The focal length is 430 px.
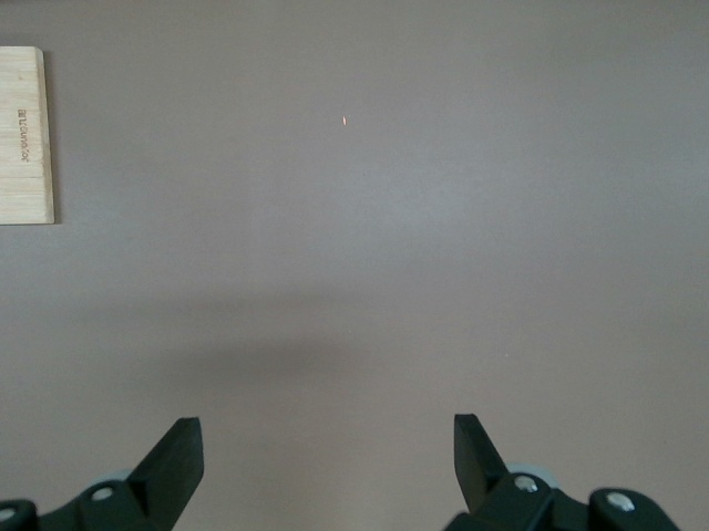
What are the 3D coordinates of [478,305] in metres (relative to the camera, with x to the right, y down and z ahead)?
(0.176, 0.057, 0.627)

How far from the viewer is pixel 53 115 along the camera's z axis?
1.952 feet

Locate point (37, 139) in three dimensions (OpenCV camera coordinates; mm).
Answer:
(-440, -175, 583)

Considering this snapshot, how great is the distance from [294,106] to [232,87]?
9.0cm

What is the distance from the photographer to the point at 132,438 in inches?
24.85

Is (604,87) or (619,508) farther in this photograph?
(604,87)

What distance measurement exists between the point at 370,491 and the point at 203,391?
0.961ft

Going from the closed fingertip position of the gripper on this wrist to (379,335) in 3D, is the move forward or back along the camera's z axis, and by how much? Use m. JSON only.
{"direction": "forward", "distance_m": 0.463}

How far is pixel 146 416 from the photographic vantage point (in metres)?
0.629

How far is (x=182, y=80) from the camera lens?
0.595 m

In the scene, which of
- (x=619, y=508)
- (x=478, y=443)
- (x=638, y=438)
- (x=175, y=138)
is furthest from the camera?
(x=638, y=438)

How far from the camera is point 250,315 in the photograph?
2.039ft

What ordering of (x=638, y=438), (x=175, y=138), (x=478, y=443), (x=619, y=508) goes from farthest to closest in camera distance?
(x=638, y=438), (x=175, y=138), (x=478, y=443), (x=619, y=508)

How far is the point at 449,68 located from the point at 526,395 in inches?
19.30

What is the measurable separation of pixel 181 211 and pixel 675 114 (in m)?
0.722

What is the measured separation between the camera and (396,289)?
62.3cm

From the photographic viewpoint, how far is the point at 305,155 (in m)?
0.606

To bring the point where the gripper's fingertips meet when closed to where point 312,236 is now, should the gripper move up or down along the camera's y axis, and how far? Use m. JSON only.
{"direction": "up", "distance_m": 0.104}

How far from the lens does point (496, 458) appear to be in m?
0.119

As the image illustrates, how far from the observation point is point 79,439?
63.0cm

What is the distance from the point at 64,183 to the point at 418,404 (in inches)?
23.65

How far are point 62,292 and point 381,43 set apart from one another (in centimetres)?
57.8

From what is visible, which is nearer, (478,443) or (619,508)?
(619,508)

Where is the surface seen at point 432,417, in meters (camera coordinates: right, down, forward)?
(0.112, 0.224, 0.637)

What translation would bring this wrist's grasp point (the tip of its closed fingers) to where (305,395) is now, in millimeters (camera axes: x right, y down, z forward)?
(-66, 130, 468)

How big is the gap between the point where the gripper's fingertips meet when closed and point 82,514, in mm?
85

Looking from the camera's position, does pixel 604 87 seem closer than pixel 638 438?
Yes
